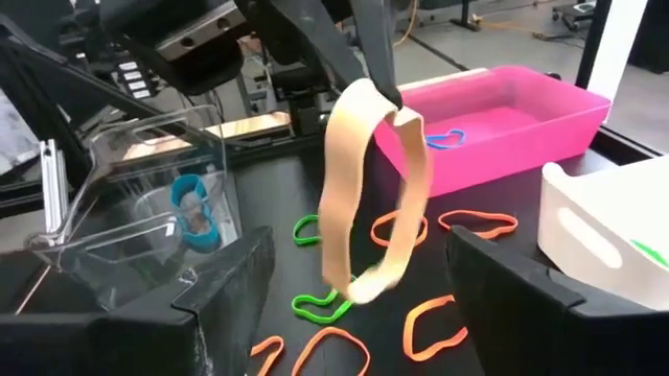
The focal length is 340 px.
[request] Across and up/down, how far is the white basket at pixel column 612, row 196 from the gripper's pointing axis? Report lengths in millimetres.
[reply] right 247 mm, down 63 mm
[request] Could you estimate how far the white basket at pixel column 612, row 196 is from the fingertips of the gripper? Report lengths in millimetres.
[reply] 319 mm
